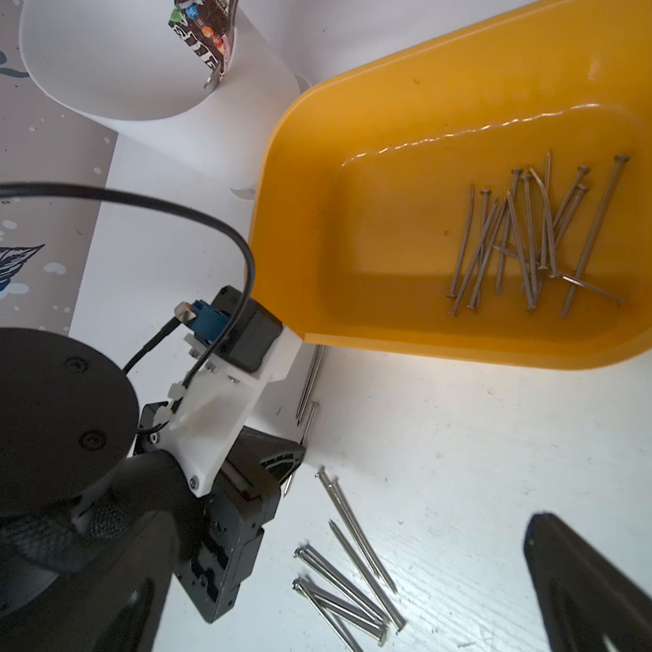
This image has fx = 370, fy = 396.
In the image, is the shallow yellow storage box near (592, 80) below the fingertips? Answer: No.
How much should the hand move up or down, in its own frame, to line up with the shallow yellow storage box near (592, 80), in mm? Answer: Up 110 mm.
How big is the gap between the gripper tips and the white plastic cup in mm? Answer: Around 341 mm.
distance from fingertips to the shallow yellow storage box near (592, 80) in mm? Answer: Around 251 mm.
